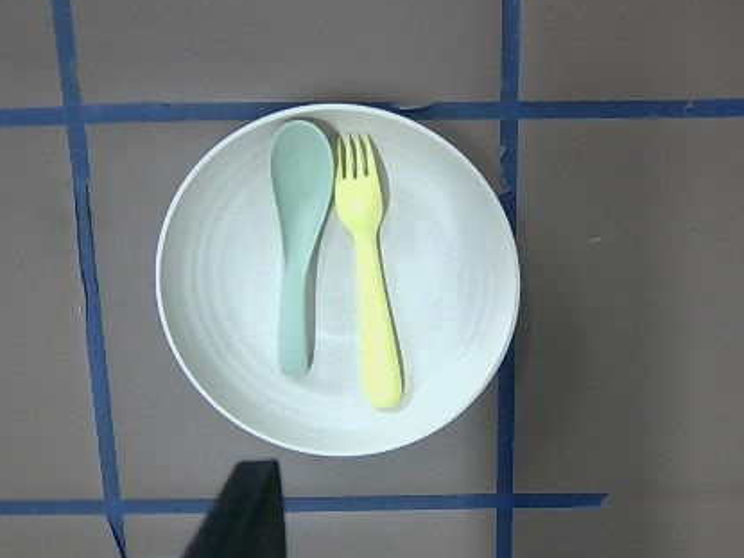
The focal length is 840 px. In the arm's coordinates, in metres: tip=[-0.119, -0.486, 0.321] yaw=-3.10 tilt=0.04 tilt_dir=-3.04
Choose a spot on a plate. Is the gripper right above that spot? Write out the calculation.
Plate: pixel (447, 237)
Going straight down, the gripper lands at: (481, 232)
Offset right in the image ≈ -0.019 m
Offset up in the image ≈ -0.004 m
Image right, in the arm's axes = (cos(yaw), sin(yaw)) = (cos(-3.10), sin(-3.10)) = (-0.999, -0.042)
Image up, in the arm's axes = (-sin(yaw), cos(yaw)) = (0.042, -0.999)
Move = offset right × image right + offset up × image up = -0.019 × (-0.999, -0.042) + (-0.004) × (0.042, -0.999) = (0.019, 0.005) m
Target = tip + move = (-0.119, -0.486) + (0.019, 0.005) = (-0.100, -0.481) m
Distance to move = √(0.019² + 0.005²) = 0.01965 m
Lined up (within 0.02 m)? 0.01965 < 0.02, so yes
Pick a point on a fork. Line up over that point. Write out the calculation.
Fork: pixel (359, 205)
Going straight down, the gripper lands at: (481, 232)
Offset right in the image ≈ -0.066 m
Offset up in the image ≈ 0.016 m
Image right, in the arm's axes = (cos(yaw), sin(yaw)) = (cos(-3.10), sin(-3.10)) = (-0.999, -0.042)
Image up, in the arm's axes = (-sin(yaw), cos(yaw)) = (0.042, -0.999)
Move = offset right × image right + offset up × image up = -0.066 × (-0.999, -0.042) + 0.016 × (0.042, -0.999) = (0.067, -0.013) m
Target = tip + move = (-0.119, -0.486) + (0.067, -0.013) = (-0.052, -0.499) m
Distance to move = √(0.067² + (-0.013)²) = 0.068 m
Lined up before moving (within 0.02 m)? 0.068 ≥ 0.02, so no
